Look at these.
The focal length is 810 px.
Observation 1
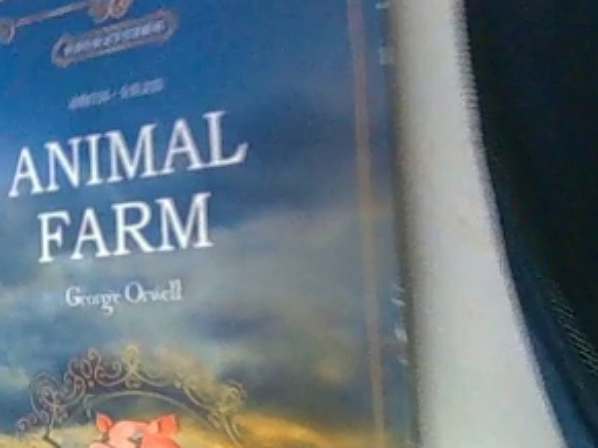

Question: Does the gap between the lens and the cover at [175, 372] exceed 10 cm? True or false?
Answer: true

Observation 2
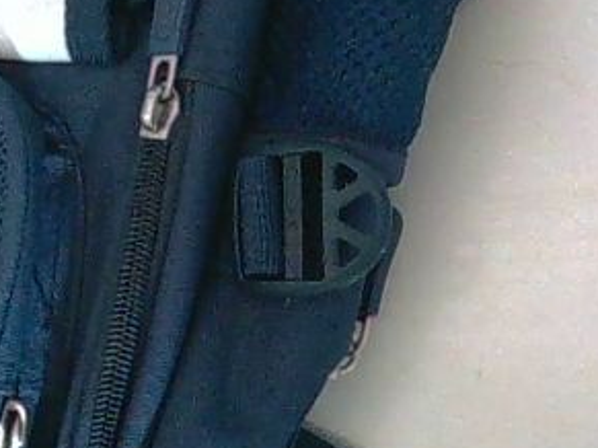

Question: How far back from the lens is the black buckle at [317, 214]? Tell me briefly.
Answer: It's about 17.1 cm away.

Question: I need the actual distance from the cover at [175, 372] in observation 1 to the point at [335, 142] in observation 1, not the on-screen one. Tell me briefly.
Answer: About 6.7 cm, straight-line.

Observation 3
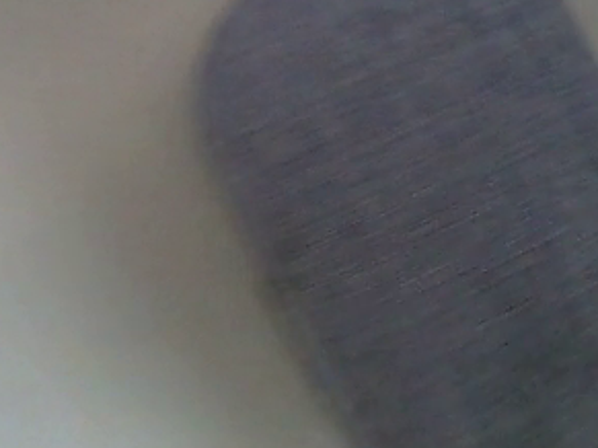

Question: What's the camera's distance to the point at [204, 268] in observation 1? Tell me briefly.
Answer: The point at [204, 268] in observation 1 sits about 19.1 cm away.

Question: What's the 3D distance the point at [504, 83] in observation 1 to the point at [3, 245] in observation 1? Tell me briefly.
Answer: About 13.8 cm.

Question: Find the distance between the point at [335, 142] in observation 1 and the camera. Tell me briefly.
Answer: Its depth is about 17.9 cm.

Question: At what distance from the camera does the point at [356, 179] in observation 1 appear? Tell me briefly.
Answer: Depth: 17.7 cm.

